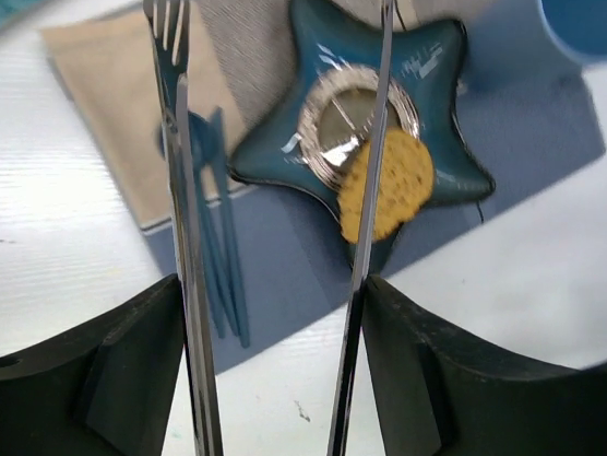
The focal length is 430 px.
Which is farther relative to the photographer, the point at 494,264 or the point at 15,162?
the point at 494,264

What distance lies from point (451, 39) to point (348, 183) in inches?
5.69

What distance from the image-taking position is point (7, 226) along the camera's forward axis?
295 millimetres

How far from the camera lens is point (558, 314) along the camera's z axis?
16.83 inches

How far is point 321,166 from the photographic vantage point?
0.345 meters

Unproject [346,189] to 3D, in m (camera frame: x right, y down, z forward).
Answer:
(0.032, -0.029, 0.322)

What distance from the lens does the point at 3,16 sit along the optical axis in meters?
0.285

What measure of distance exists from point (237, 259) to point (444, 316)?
0.653ft

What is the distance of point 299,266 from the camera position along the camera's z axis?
0.347m

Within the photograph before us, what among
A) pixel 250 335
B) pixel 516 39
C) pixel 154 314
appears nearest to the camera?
pixel 154 314

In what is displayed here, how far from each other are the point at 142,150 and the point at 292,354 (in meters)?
0.200

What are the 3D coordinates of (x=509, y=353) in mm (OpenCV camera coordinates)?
(40, 24, 83)

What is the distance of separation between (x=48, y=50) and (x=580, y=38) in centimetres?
36.4

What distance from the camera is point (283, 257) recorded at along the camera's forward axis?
34.4 centimetres

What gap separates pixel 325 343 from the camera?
1.191 ft

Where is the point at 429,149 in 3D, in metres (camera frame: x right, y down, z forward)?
(0.106, -0.066, 0.365)

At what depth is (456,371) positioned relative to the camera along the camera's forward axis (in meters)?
0.067

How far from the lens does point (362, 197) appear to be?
318 mm

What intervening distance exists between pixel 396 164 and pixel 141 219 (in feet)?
0.639

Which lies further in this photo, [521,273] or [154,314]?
[521,273]

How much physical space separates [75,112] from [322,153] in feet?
0.611

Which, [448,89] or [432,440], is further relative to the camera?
[448,89]

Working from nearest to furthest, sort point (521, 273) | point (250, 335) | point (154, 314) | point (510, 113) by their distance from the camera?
point (154, 314) → point (250, 335) → point (510, 113) → point (521, 273)
